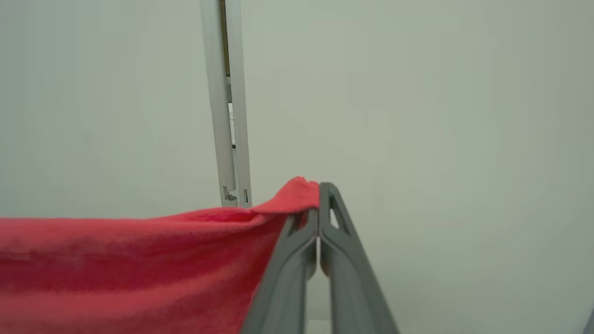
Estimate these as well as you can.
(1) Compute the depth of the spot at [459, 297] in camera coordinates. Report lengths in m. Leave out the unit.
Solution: 0.743
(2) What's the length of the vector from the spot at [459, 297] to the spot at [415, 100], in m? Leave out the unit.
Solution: 0.538
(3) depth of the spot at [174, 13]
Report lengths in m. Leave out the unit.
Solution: 0.619
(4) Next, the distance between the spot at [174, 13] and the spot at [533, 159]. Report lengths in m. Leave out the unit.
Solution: 0.844
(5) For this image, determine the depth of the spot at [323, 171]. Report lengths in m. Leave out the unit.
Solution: 0.679
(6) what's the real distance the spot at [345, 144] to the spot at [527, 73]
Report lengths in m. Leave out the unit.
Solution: 0.399
